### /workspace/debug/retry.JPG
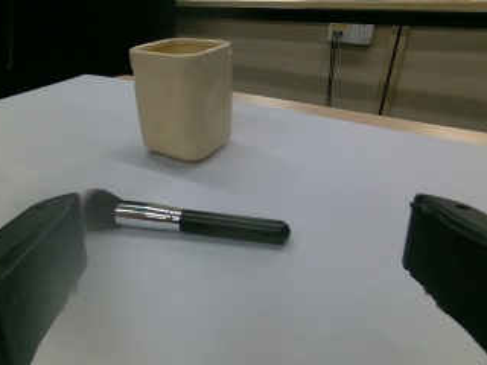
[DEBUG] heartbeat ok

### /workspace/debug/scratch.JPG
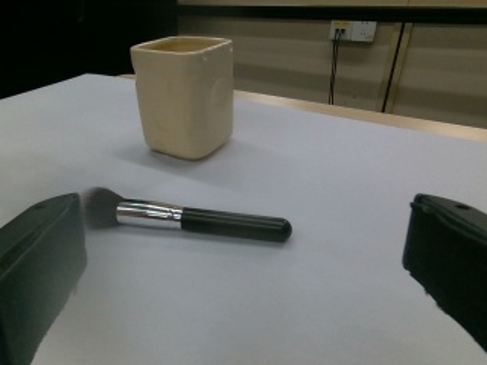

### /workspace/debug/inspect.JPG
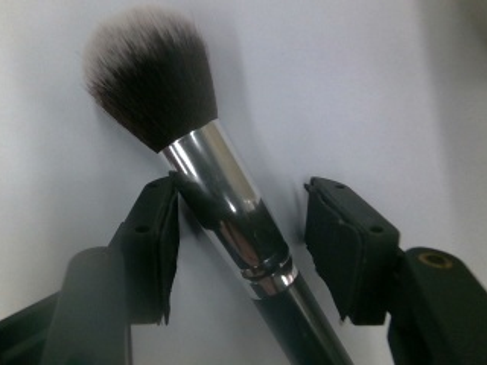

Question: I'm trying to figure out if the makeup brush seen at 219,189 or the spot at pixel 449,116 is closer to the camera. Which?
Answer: The makeup brush seen at 219,189.

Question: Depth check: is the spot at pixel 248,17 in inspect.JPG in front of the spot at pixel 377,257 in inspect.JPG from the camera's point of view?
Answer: No.

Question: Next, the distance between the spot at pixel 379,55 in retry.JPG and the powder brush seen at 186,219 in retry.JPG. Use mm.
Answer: Roughly 1376 mm.

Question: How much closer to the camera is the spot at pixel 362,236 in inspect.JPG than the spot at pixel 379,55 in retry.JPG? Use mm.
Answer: 1298 mm.

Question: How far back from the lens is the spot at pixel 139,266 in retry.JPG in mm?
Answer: Roughly 221 mm.

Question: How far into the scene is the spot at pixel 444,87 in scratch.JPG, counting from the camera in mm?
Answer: Roughly 1340 mm.

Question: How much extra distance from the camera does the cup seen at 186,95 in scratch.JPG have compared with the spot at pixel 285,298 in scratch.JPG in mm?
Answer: Roughly 98 mm.

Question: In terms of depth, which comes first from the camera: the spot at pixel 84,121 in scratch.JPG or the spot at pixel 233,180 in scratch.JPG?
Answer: The spot at pixel 233,180 in scratch.JPG.

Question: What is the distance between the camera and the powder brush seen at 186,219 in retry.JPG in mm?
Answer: Roughly 244 mm.

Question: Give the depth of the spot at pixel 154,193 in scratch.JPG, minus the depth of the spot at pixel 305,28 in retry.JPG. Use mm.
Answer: -1134 mm.

